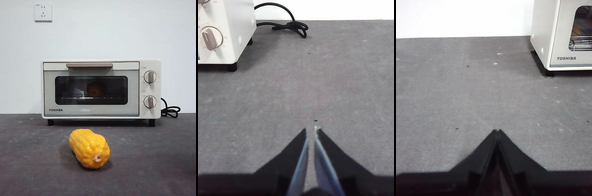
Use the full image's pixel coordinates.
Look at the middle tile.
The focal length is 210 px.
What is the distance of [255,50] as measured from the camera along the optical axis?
0.53 metres

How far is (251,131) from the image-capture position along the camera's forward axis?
30.3cm

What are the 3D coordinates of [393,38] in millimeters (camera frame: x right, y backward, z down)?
(281, -593, -171)

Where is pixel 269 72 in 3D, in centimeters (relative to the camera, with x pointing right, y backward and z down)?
(-5.4, -43.9, -5.1)

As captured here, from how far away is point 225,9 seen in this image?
357 mm

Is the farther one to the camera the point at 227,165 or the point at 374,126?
the point at 374,126

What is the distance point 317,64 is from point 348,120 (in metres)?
0.19

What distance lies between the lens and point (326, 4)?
0.73 m

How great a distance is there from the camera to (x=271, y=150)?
0.27m

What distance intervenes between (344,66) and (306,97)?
0.475 ft

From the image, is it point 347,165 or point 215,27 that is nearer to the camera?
point 347,165

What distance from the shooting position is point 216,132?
302 millimetres

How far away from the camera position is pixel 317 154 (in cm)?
10.9

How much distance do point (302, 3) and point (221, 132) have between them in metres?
0.57

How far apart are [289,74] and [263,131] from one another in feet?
0.54

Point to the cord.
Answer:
[293, 25]

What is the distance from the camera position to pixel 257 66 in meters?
0.46

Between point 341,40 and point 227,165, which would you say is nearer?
point 227,165
